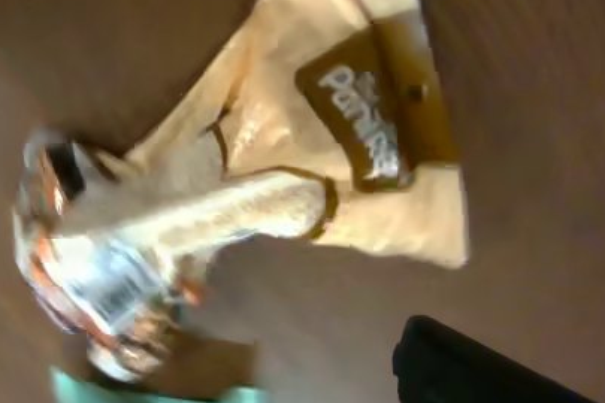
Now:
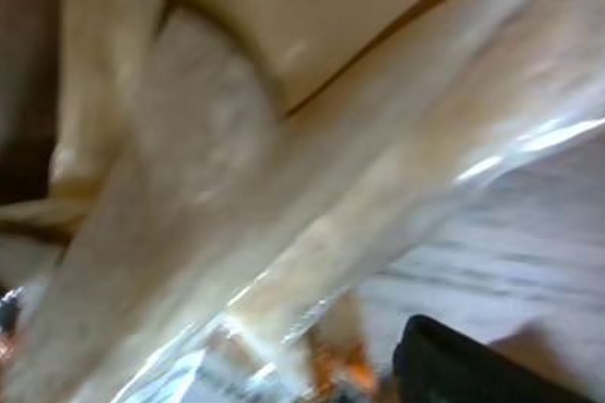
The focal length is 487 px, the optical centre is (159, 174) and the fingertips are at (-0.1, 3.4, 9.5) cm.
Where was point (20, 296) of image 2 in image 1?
[85, 191]
